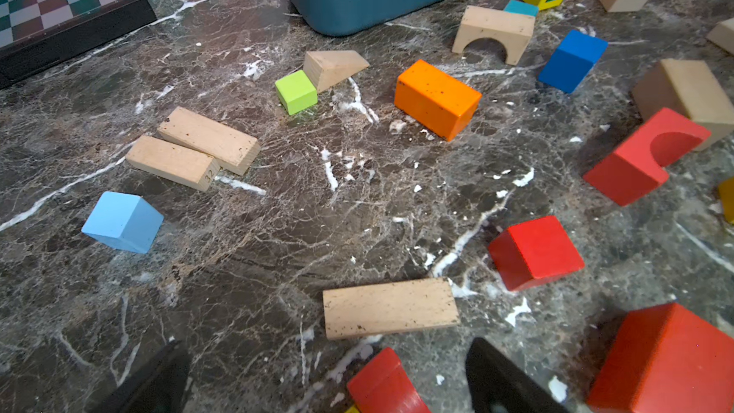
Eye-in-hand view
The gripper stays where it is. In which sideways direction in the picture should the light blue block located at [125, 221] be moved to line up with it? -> Right.
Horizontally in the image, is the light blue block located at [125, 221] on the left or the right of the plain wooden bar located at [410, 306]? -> Left.
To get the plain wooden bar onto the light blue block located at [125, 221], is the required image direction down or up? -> Up.
